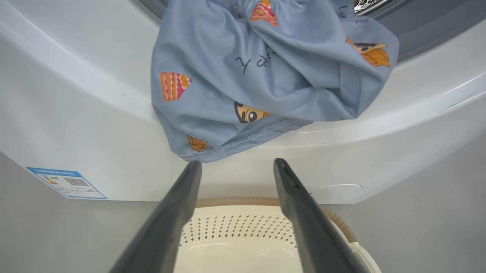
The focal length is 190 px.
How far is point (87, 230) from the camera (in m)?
0.306
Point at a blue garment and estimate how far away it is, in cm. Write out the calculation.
Pixel: (269, 65)
Opposite edges: (151, 80), (385, 80)
Size in the image = 385 - 151 = 234 px
Actual size ~ 15.6 cm
Depth = focal length * actual size / size in the image = 190 * 15.6 / 234 = 12.7 cm
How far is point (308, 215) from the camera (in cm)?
7.0
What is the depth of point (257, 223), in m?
0.302
